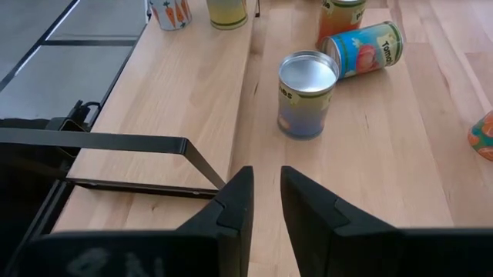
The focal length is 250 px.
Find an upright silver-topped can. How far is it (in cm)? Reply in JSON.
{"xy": [306, 94], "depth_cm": 27.0}
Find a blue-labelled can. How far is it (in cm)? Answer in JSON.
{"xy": [363, 50], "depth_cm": 35.0}
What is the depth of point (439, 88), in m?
0.373
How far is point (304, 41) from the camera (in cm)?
46.3
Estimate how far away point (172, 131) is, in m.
0.321
